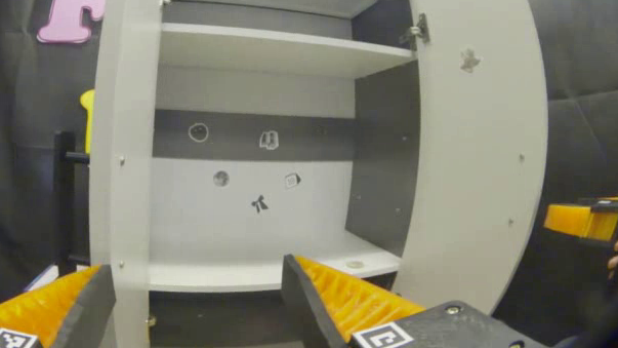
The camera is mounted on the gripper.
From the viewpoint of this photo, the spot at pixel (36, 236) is 72 cm away.
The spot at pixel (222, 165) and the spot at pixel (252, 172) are 8 cm apart.
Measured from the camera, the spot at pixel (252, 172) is 78 cm away.
